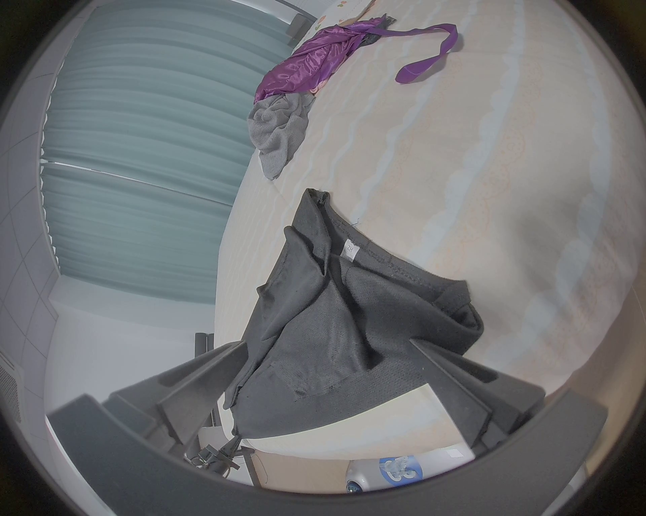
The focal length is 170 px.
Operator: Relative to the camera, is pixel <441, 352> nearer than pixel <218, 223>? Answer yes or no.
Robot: yes
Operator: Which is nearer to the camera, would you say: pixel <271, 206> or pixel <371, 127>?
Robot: Pixel <371, 127> sits closer.
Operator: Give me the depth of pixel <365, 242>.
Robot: The depth is 14.4 centimeters.
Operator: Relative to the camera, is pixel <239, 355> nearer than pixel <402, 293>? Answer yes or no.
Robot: yes
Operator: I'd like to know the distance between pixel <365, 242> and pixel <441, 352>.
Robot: 10.0 centimeters or so.
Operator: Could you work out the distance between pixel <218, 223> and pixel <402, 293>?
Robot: Just about 193.7 centimeters.
